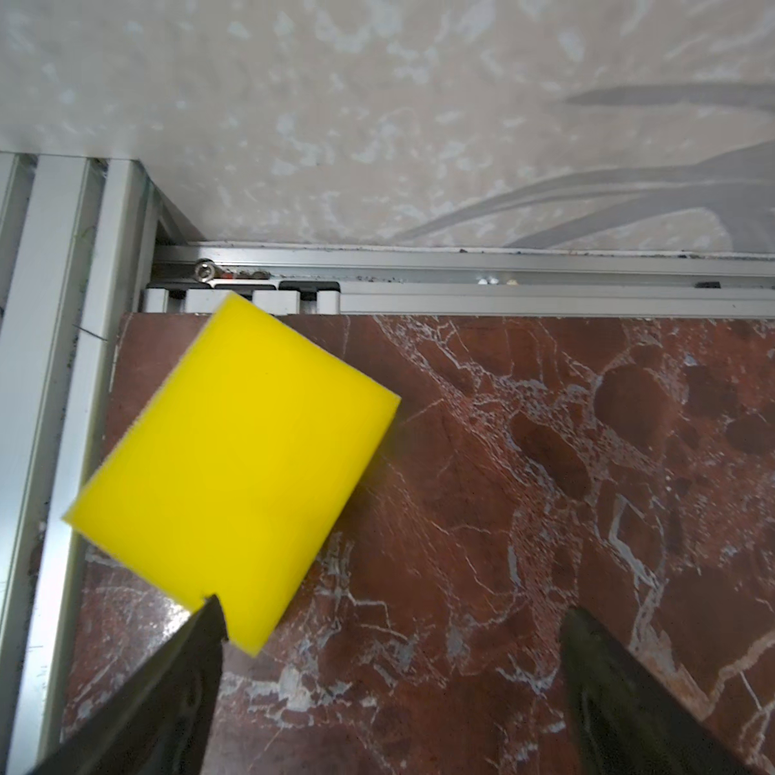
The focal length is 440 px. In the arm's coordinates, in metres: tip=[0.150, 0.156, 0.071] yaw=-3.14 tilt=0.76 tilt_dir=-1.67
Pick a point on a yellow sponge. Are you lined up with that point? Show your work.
Yellow sponge: pixel (234, 462)
Where the gripper would land, going straight down: (367, 592)
Offset right in the image ≈ -0.044 m
Offset up in the image ≈ 0.040 m
Image right, in the arm's axes = (cos(yaw), sin(yaw)) = (cos(-3.14), sin(-3.14)) = (-1.000, -0.002)
Image up, in the arm's axes = (-sin(yaw), cos(yaw)) = (0.002, -1.000)
Move = offset right * image right + offset up * image up = -0.044 * (-1.000, -0.002) + 0.040 * (0.002, -1.000) = (0.044, -0.040) m
New position = tip + move = (0.150, 0.156) + (0.044, -0.040) = (0.194, 0.116) m
Length of the move = sqrt(0.044^2 + (-0.040)^2) = 0.059 m
Lined up (within 0.02 m)? 0.059 >= 0.02, so no
